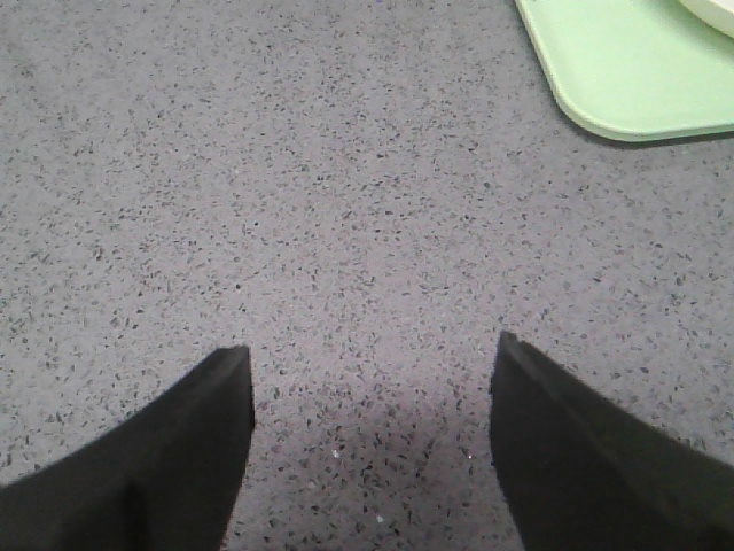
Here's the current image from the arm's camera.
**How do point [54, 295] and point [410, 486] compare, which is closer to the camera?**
point [410, 486]

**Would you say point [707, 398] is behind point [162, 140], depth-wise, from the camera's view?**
no

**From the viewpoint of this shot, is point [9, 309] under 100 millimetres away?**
no

